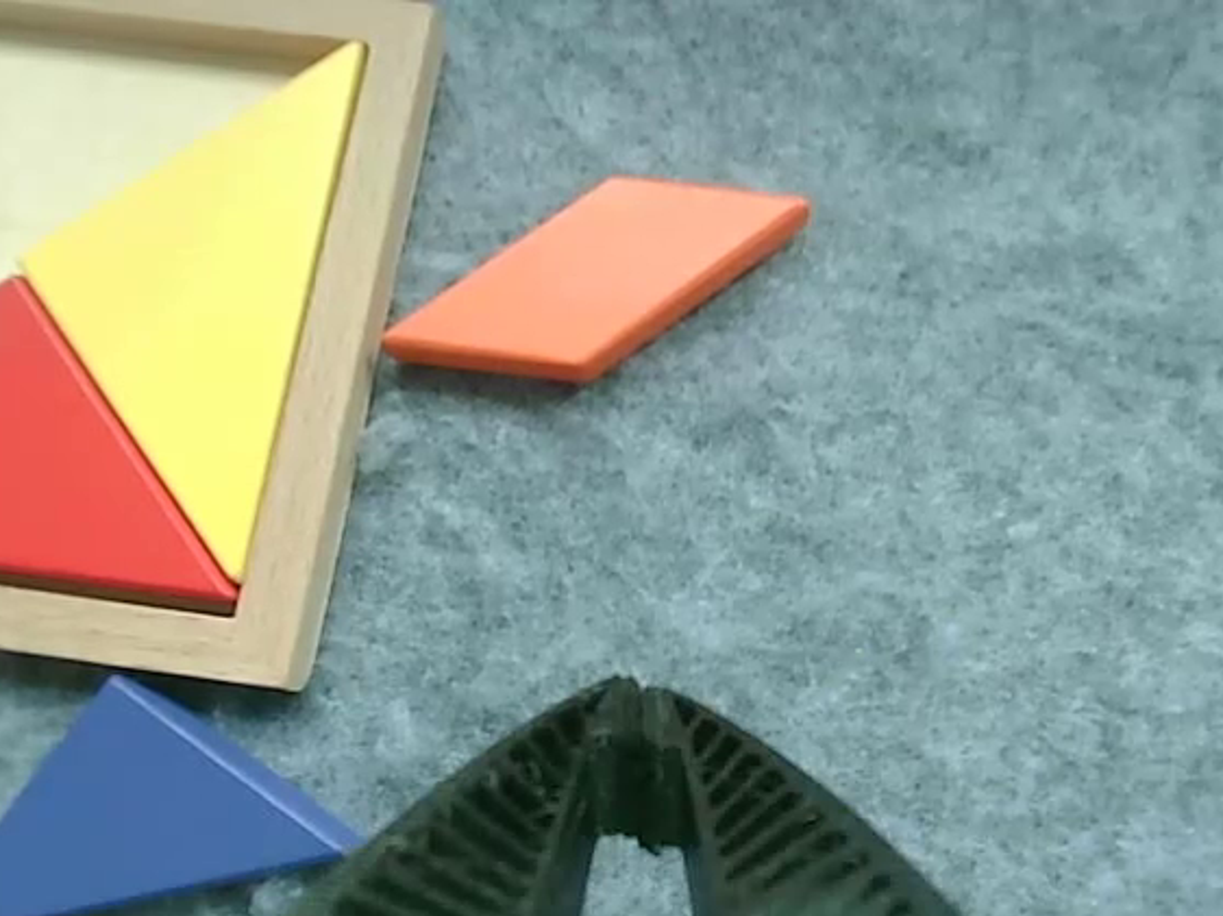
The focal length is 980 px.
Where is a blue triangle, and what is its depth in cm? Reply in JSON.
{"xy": [146, 806], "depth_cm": 14.5}
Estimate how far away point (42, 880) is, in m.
0.143
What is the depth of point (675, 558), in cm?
16.2
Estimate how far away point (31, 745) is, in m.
0.156
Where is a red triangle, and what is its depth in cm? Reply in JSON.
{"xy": [83, 516], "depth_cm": 15.3}
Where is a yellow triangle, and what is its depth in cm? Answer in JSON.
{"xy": [175, 283], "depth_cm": 16.2}
